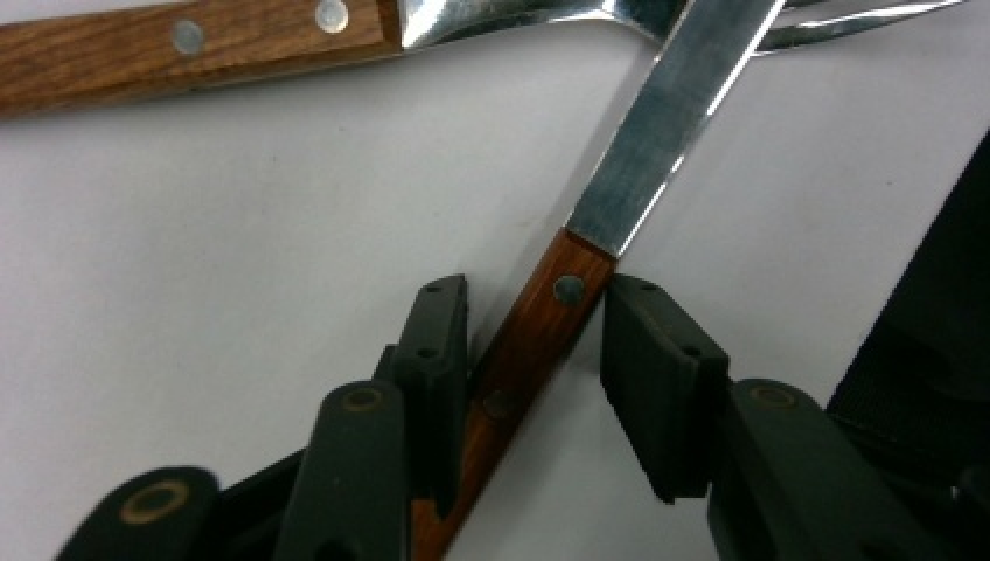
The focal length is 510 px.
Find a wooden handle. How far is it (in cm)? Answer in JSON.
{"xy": [545, 321], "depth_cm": 10.6}
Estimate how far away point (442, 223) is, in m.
0.107
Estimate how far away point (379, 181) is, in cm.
10.5
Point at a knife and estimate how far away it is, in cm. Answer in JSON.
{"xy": [720, 29], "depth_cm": 9.6}
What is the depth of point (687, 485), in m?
0.073
